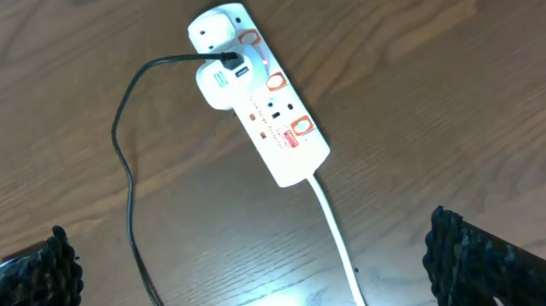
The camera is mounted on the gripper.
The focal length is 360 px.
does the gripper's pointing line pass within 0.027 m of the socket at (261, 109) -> No.
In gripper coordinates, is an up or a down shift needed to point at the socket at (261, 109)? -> Down.
